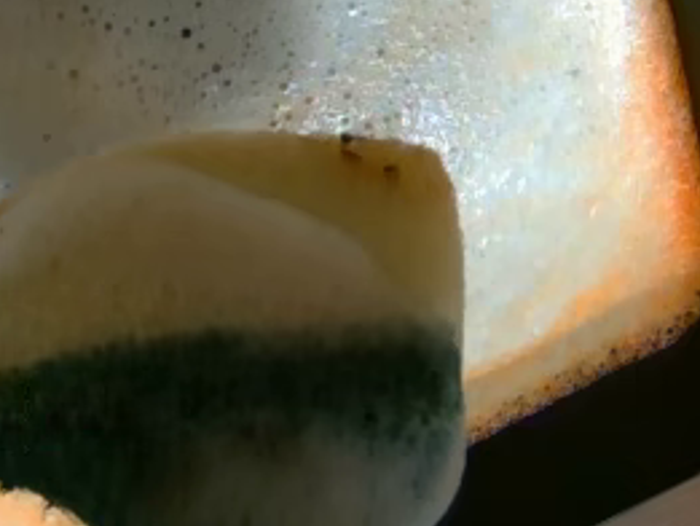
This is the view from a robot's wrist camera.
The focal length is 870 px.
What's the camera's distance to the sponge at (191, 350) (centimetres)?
Roughly 6.8 centimetres from the viewpoint.
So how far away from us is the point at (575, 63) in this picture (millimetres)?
151 millimetres or so.
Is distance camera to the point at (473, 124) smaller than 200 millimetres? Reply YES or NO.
YES
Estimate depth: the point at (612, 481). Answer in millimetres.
Depth: 187 millimetres.
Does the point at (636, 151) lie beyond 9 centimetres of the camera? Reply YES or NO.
YES
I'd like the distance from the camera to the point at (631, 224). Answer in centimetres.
Its depth is about 17.7 centimetres.
